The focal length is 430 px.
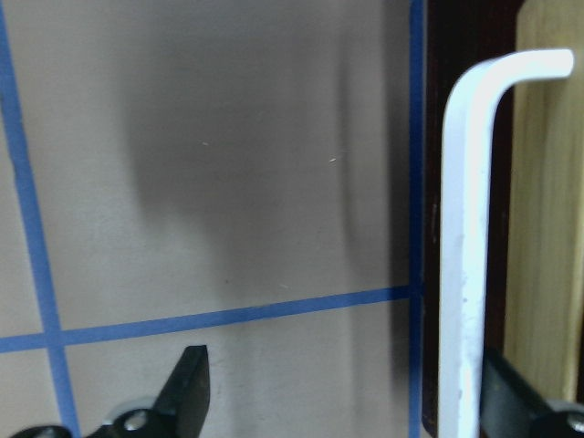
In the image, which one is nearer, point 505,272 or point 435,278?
point 505,272

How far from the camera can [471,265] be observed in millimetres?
136

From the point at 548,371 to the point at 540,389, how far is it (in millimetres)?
10

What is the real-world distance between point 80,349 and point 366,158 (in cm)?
22.3

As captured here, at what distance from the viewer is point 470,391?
13.6 cm

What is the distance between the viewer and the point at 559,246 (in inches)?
6.14

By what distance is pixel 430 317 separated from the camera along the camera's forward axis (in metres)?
0.313

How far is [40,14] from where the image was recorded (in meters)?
0.227

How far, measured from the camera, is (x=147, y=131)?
253mm

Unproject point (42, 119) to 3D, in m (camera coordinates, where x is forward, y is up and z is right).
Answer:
(0.238, 0.056, -0.144)

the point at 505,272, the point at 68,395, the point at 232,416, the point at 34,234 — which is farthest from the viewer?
the point at 232,416

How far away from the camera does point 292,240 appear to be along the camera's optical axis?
0.949ft

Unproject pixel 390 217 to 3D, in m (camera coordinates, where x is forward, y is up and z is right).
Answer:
(0.303, 0.000, 0.064)

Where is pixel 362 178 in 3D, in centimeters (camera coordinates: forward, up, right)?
(29.1, 2.7, 4.3)

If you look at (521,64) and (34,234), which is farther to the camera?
(34,234)

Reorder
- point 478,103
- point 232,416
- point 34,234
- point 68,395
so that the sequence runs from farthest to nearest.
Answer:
1. point 232,416
2. point 68,395
3. point 34,234
4. point 478,103

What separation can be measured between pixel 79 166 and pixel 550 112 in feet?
0.781

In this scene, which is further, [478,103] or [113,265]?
[113,265]

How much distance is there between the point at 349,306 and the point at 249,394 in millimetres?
96

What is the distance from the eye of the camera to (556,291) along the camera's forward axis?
0.159 metres

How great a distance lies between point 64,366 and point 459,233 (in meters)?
0.257

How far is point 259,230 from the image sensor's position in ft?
0.926

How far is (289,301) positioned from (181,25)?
0.616 feet
